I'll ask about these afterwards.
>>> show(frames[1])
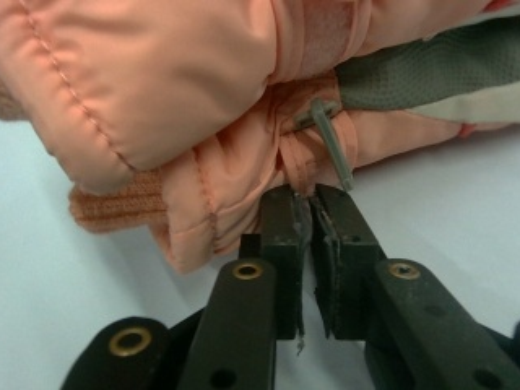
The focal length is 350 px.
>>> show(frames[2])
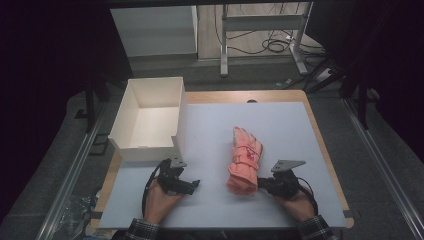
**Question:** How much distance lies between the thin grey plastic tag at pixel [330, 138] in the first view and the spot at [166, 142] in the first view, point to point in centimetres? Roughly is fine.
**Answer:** 4 centimeters.

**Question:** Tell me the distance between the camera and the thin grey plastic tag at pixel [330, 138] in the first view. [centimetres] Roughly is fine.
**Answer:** 9 centimeters.

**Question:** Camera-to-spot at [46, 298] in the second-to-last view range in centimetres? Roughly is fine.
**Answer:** 13 centimeters.

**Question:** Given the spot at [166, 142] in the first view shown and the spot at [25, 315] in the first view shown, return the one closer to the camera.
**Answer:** The spot at [166, 142] in the first view shown.

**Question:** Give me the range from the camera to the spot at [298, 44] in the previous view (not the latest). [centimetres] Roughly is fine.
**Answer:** 7 centimeters.

